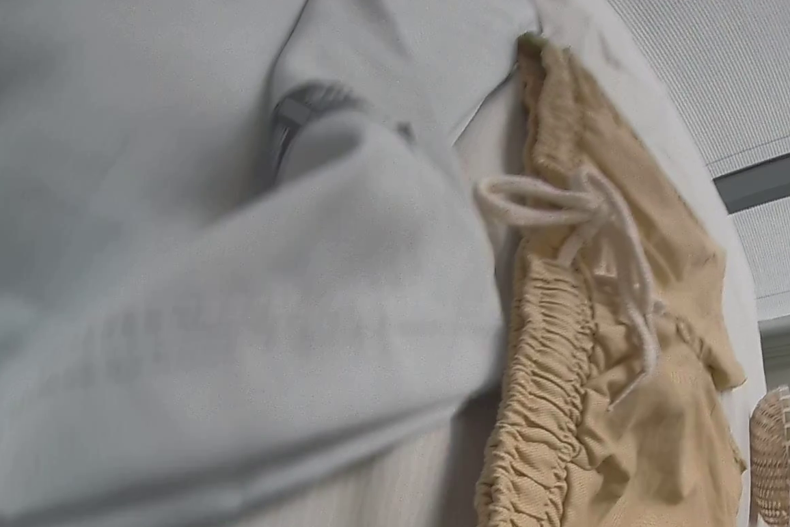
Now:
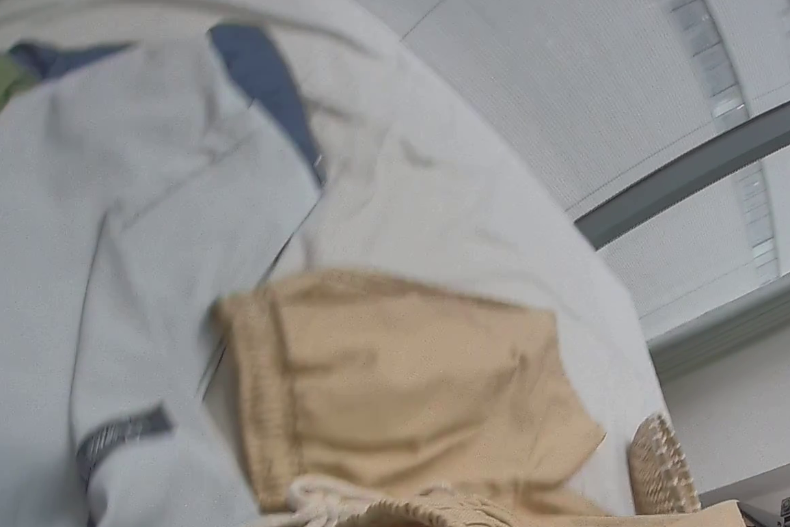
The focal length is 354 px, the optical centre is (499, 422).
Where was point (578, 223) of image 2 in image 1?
[714, 182]
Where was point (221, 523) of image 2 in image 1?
[471, 308]
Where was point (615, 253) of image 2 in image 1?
[742, 224]
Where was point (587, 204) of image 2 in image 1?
[724, 166]
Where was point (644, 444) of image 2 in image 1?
[772, 414]
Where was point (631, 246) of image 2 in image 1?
[760, 220]
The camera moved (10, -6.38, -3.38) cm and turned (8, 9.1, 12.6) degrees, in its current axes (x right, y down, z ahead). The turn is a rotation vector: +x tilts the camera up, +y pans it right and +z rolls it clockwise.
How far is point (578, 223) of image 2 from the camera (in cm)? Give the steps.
Same point in image 1: (714, 182)
Lens distortion: too large to triangulate
Estimated depth ≈ 138.6 cm
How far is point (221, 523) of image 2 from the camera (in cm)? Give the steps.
Same point in image 1: (471, 308)
Lens distortion: too large to triangulate
Estimated depth ≈ 13.6 cm
